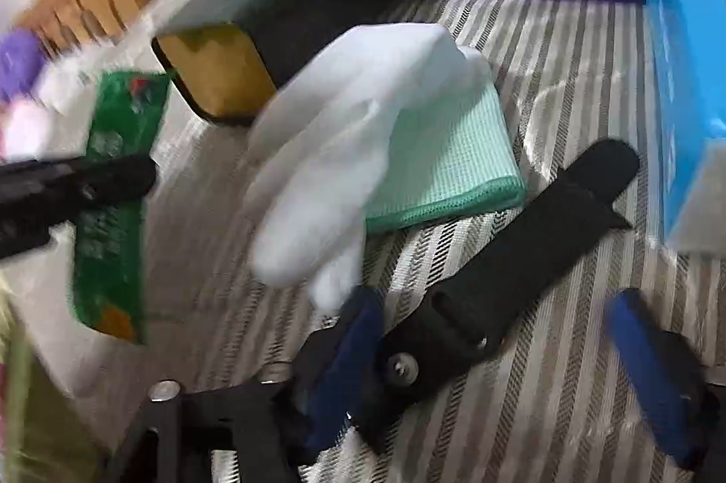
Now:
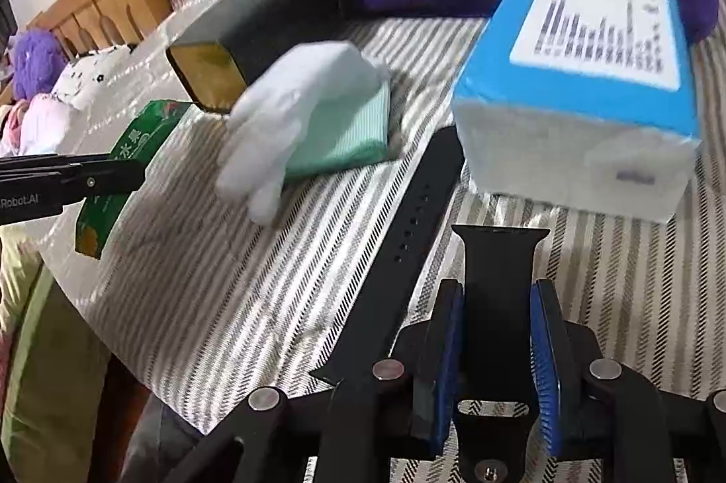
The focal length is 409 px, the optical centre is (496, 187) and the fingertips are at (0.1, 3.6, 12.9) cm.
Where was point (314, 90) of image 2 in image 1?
[398, 97]
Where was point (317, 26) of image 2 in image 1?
[361, 3]
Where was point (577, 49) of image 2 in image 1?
out of view
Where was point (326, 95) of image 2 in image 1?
[410, 103]
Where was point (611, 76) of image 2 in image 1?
out of view
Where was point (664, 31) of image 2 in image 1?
out of view
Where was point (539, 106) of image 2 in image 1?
out of view
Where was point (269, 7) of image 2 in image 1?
out of view
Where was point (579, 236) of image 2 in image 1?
out of view
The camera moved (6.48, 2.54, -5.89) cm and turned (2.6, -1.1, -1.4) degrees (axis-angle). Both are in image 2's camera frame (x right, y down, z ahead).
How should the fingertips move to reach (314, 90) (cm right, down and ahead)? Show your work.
Same point in image 1: (398, 97)
Lens distortion: too large to triangulate
Depth by eye ≈ 19.1 cm
Right of the camera ≈ -9.3 cm
Down from the camera ≈ -5.0 cm
From the fingertips = (right, down, depth) − fingertips = (-9.3, -5.0, 19.1) − (0.1, 3.6, 12.9) = (-9.4, -8.6, 6.2) cm
Between the fingers? no
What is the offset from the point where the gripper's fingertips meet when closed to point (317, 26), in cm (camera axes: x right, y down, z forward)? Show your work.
Same point in image 1: (361, 3)
Lens distortion: too large to triangulate
Depth by eye ≈ 25.6 cm
Right of the camera ≈ -12.8 cm
Down from the camera ≈ -11.5 cm
From the fingertips = (right, down, depth) − fingertips = (-12.8, -11.5, 25.6) − (0.1, 3.6, 12.9) = (-12.9, -15.1, 12.7) cm
Between the fingers? no
